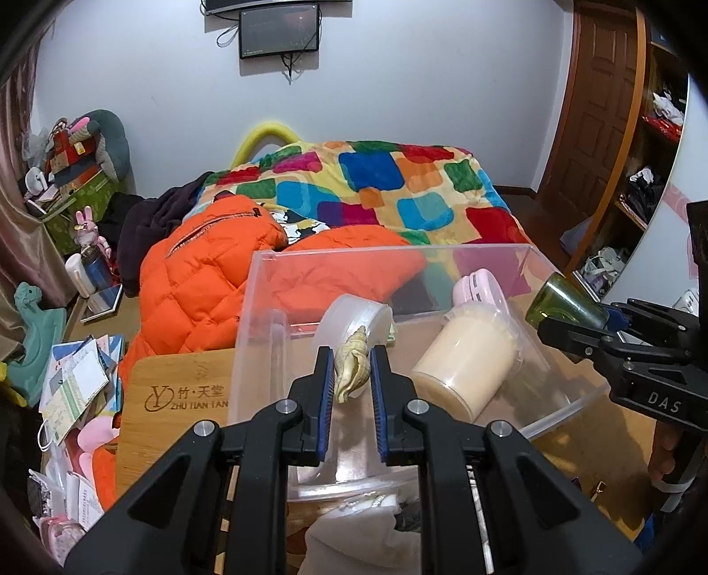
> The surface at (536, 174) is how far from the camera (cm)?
189.1 cm
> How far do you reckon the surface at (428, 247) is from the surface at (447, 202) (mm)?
482 mm
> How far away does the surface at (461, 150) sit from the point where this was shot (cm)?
70.6 cm
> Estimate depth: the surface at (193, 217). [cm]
34.7 cm
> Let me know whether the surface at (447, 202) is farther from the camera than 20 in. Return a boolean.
True
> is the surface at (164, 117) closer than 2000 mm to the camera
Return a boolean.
True
